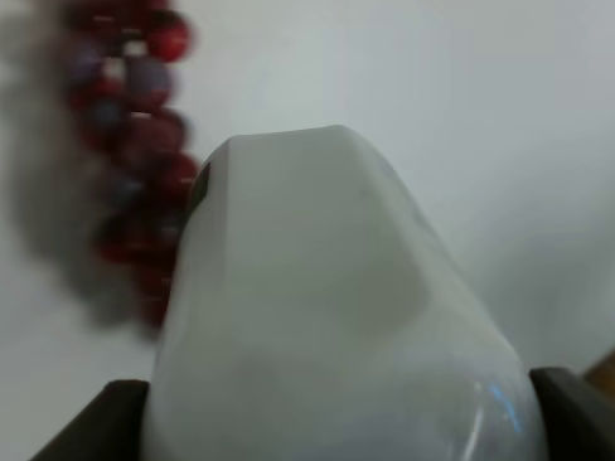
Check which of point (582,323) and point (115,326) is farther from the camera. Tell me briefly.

Probably point (582,323).

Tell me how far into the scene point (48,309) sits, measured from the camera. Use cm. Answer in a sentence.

It's about 29.4 cm away.

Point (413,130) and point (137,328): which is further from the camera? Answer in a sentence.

The farther one is point (413,130).

